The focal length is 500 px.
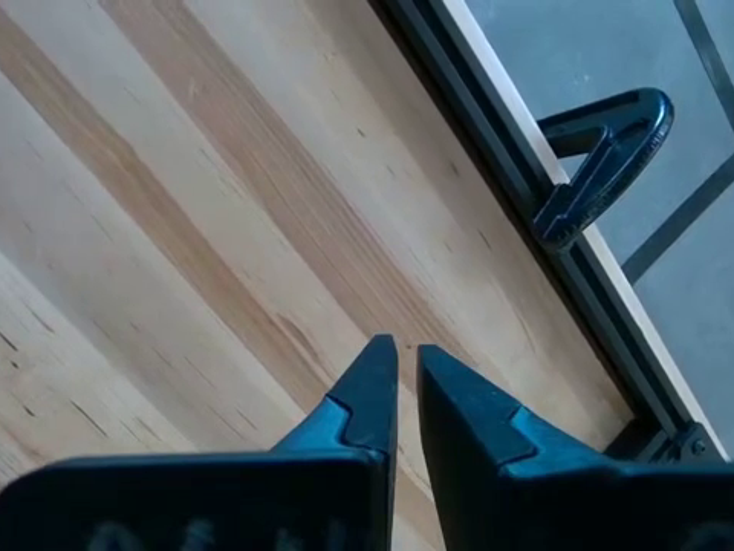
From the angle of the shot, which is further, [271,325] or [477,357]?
[477,357]

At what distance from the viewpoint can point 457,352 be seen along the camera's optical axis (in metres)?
0.254

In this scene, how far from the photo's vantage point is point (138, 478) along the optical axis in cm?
3.5

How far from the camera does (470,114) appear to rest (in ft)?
0.762

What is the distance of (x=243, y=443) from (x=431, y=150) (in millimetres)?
162

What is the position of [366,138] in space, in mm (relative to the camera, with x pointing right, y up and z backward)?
(0, 63, -231)

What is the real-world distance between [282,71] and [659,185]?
150.1 cm

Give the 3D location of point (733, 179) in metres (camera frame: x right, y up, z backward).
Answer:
(1.136, 0.297, -1.524)

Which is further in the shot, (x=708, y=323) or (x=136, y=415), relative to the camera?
(x=708, y=323)

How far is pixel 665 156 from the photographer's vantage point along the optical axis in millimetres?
1421

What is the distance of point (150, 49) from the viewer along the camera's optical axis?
199 millimetres

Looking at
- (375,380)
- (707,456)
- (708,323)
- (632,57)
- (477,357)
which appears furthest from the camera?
(708,323)

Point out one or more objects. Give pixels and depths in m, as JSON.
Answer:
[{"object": "dark frame rail", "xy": [610, 331], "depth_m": 0.270}]

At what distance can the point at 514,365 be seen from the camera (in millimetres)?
266

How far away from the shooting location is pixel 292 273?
0.734 feet

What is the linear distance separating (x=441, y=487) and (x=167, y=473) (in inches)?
2.36

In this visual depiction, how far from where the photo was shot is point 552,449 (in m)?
0.062

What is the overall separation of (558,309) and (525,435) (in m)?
0.224
